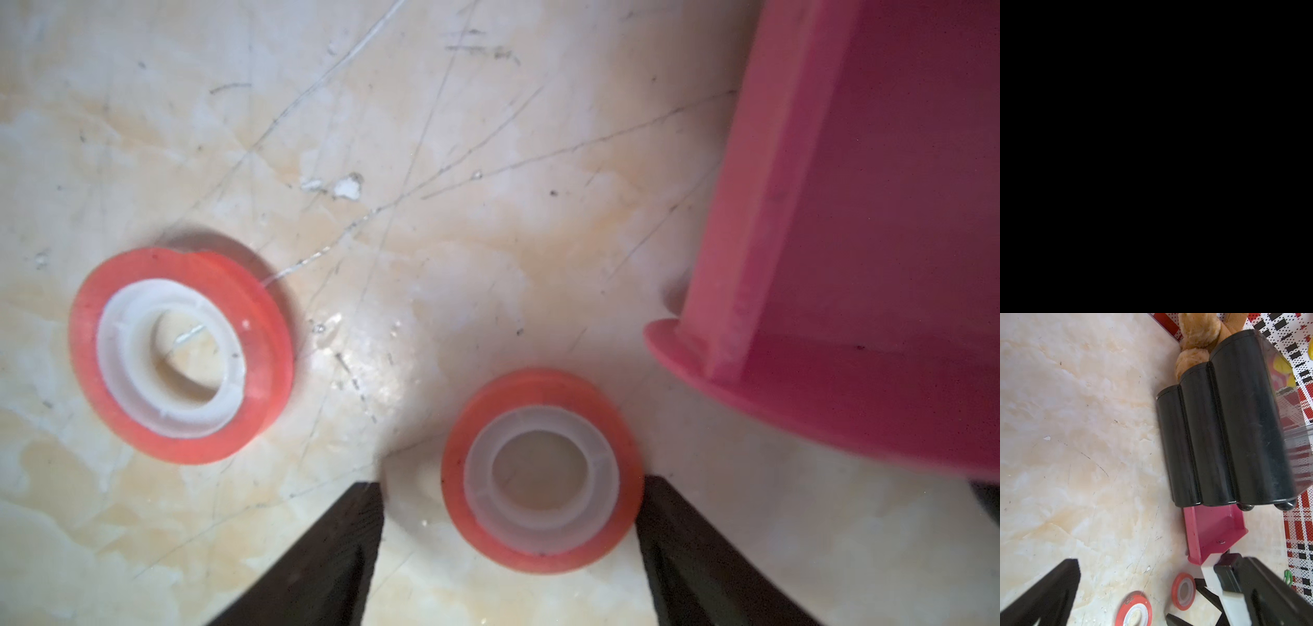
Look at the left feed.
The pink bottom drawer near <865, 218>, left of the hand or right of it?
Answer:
Right
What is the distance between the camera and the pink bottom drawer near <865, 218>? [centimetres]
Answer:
7.9 centimeters
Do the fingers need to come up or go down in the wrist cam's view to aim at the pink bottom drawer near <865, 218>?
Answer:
Up
